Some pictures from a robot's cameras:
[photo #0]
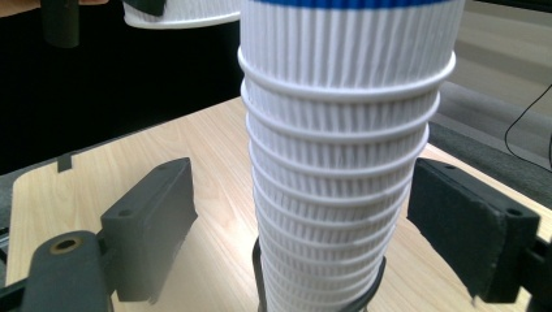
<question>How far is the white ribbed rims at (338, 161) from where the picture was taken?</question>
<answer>3.8 inches</answer>
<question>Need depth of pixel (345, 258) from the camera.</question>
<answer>5.3 inches</answer>
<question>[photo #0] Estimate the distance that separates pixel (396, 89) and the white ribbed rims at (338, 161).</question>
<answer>1.2 inches</answer>
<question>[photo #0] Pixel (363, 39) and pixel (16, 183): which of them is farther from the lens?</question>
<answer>pixel (16, 183)</answer>
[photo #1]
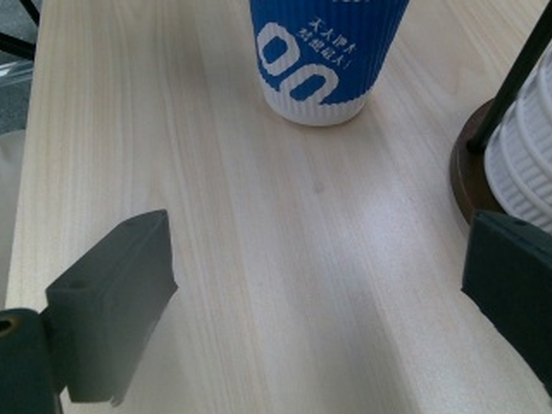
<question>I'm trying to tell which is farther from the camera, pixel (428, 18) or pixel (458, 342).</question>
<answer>pixel (428, 18)</answer>
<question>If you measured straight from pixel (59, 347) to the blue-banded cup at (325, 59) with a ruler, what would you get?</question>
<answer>5.4 inches</answer>
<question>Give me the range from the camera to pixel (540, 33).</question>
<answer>4.6 inches</answer>
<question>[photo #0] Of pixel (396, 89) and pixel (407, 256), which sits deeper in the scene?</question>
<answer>pixel (407, 256)</answer>
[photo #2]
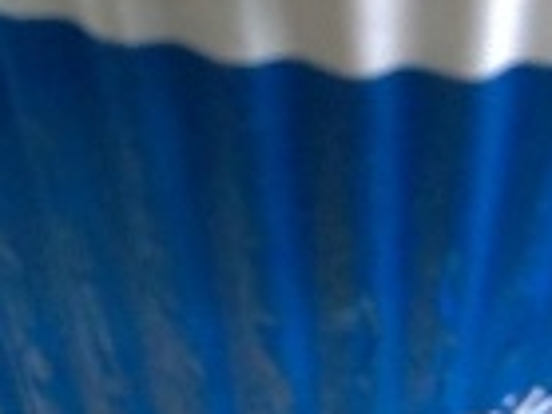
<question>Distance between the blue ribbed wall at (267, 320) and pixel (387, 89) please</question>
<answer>0.7 inches</answer>
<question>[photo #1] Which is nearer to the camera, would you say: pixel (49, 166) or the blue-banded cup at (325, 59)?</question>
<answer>the blue-banded cup at (325, 59)</answer>
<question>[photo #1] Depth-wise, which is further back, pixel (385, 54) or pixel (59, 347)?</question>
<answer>pixel (385, 54)</answer>
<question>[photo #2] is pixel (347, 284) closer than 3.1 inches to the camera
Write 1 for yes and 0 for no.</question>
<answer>1</answer>
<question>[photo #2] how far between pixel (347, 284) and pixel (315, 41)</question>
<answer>0.7 inches</answer>
